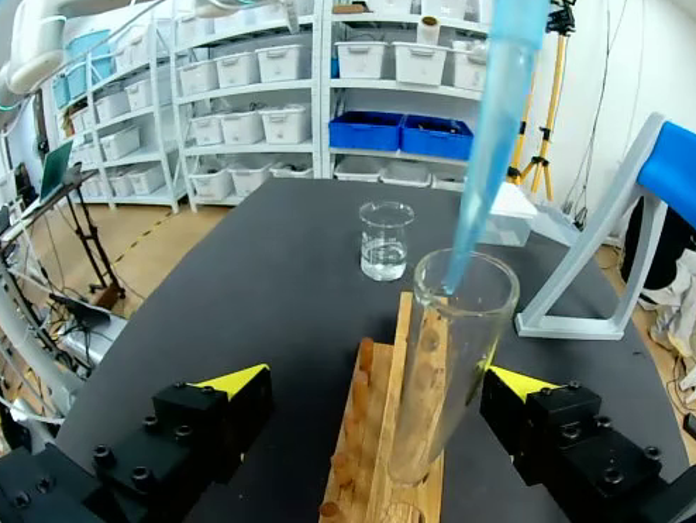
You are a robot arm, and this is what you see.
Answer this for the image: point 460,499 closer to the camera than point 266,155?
yes
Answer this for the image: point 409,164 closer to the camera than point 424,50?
no
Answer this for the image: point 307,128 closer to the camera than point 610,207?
no
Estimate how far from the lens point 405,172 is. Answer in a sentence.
Point 405,172 is at a depth of 6.4 feet.
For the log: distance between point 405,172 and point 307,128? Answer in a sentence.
As the crow flies, point 405,172 to point 307,128 is 2.4 feet.
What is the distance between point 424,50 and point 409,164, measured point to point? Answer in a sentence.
Going straight from point 424,50 to point 409,164 covers 2.8 feet.
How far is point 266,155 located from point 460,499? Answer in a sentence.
Point 266,155 and point 460,499 are 7.8 feet apart.
